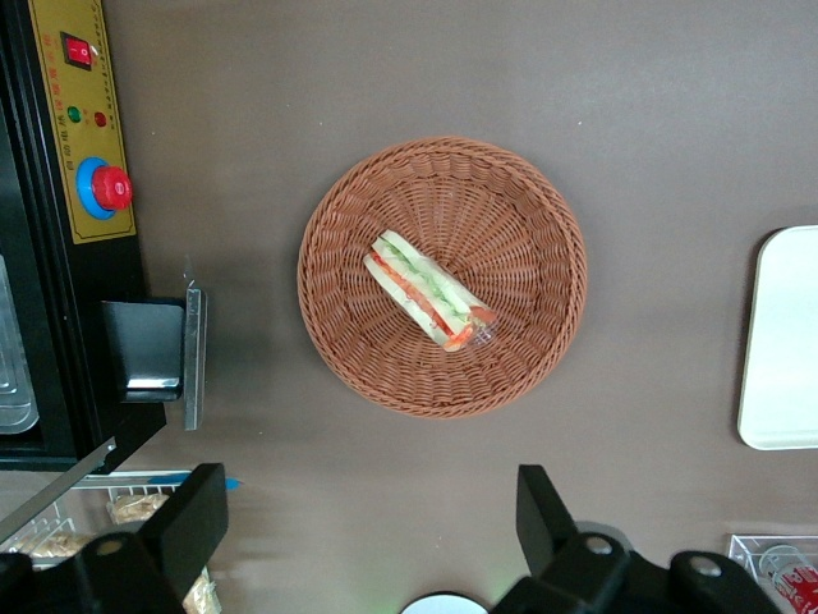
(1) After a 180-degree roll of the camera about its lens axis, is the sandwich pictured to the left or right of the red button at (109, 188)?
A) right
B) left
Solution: B
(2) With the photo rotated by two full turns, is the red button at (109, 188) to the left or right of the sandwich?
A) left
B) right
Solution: A
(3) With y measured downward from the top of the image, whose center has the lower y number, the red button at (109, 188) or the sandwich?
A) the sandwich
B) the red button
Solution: B
